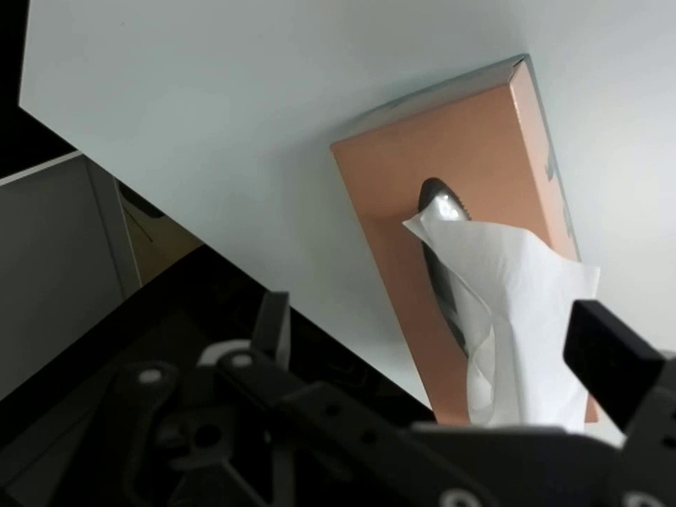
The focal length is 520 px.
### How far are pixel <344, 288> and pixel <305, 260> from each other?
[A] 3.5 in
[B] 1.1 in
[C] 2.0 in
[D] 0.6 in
C

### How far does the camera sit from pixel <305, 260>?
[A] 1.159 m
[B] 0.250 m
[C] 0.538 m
C

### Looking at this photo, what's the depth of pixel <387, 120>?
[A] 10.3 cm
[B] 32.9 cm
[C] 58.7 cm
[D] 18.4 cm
B

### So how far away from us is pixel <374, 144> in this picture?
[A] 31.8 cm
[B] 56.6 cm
A

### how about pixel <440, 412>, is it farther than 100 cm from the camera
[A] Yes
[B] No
B

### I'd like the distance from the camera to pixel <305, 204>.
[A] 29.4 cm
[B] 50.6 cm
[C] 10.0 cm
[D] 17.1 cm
B

